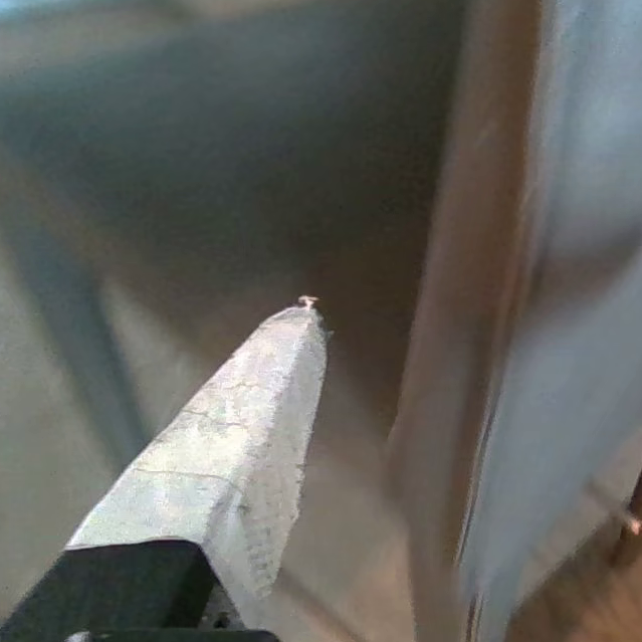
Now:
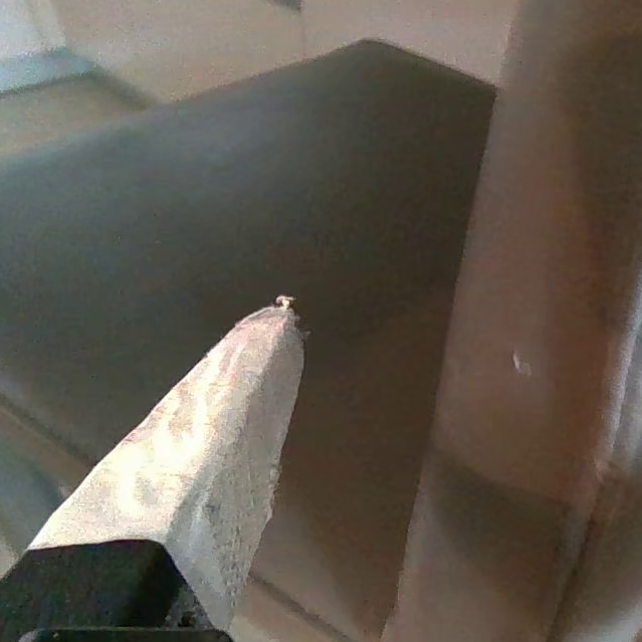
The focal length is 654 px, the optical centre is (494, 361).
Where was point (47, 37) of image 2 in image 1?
out of view
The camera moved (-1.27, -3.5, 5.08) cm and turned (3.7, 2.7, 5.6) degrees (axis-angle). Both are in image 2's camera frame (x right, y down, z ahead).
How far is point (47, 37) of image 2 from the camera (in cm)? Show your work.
Match in image 1: out of view, so can't triangulate
Estimated depth ≈ 149.7 cm
